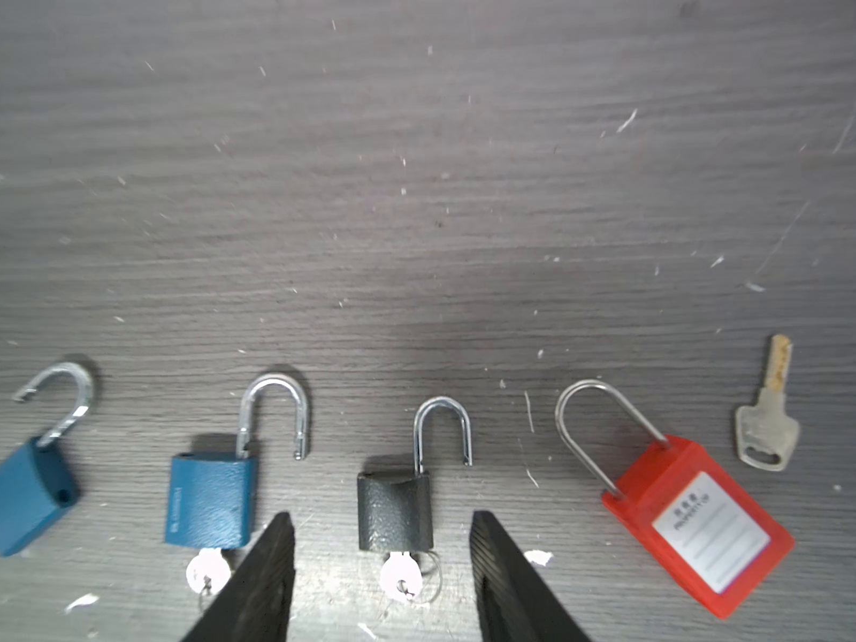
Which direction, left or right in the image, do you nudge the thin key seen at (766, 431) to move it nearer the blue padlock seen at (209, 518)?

left

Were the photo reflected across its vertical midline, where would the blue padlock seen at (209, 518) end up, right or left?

right

